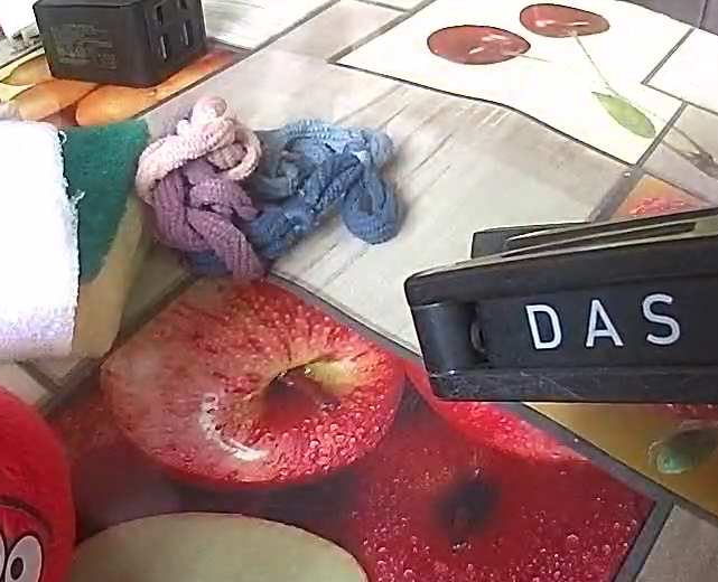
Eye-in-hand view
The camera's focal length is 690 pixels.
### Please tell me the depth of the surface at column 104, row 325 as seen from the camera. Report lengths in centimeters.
14.8

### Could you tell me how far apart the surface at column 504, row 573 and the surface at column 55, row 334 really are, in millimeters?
90

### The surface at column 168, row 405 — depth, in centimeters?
14.0

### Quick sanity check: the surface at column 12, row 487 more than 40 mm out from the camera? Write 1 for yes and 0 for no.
1

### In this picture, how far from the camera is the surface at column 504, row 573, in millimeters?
111

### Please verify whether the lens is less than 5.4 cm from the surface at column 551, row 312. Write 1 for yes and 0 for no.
0

